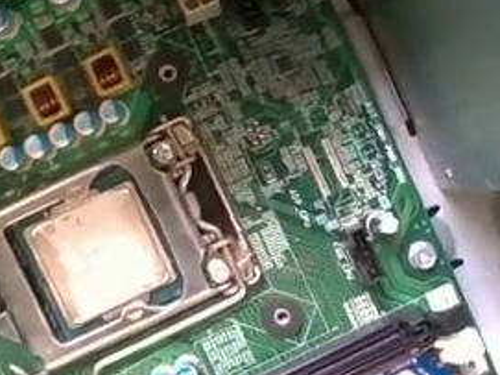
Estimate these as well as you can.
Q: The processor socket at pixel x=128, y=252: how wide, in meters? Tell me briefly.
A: About 0.068 metres across.
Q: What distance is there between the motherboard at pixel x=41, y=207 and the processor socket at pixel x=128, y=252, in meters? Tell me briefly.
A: The distance is about 0.026 metres.
